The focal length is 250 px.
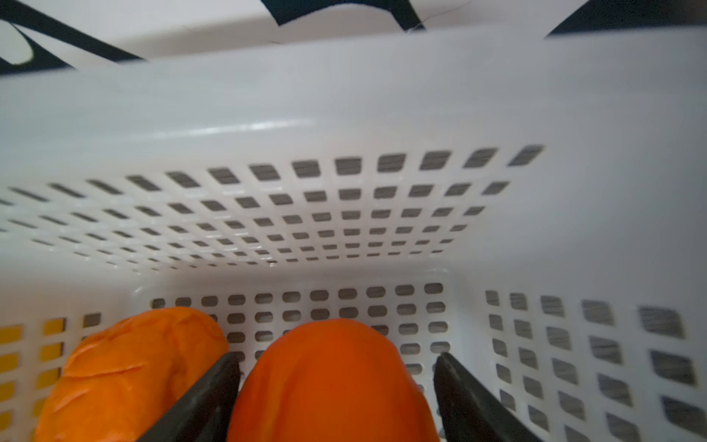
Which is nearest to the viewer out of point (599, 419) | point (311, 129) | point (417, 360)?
point (311, 129)

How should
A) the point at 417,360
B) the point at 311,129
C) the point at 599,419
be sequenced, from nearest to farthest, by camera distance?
the point at 311,129
the point at 599,419
the point at 417,360

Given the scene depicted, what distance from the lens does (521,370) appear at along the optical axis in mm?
107

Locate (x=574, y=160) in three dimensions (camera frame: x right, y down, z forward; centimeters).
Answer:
(5.7, -1.4, 6.0)

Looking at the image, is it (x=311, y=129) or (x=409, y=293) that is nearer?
(x=311, y=129)

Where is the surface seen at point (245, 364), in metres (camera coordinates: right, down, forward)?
(-0.053, 0.073, 0.137)

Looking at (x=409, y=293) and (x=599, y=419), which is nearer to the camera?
(x=599, y=419)

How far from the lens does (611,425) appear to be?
7.7cm

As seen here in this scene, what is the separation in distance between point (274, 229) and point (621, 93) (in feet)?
0.311

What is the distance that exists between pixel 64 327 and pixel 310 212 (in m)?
0.136

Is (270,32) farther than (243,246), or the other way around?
(270,32)

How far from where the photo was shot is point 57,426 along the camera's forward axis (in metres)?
0.081

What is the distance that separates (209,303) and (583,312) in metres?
0.169

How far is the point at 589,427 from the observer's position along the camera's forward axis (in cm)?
8.3

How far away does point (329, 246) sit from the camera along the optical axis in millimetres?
113

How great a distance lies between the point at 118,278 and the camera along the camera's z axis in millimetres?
132

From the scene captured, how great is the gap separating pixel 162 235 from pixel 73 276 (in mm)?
65

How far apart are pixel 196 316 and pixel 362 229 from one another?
80 mm

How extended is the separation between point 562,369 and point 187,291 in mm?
180

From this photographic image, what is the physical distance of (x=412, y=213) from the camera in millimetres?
88

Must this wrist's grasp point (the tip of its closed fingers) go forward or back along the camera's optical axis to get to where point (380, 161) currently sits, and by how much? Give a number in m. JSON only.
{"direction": "back", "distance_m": 0.033}

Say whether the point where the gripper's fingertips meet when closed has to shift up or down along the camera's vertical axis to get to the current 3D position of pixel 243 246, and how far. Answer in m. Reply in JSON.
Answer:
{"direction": "up", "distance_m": 0.041}

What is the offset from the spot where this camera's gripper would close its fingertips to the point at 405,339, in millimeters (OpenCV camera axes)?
(35, 8, 38)

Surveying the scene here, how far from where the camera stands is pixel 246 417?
0.070m

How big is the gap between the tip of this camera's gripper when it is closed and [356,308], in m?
0.044

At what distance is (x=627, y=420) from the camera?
7.3cm

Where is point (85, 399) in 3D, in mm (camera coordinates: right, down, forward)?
(-84, 55, 82)
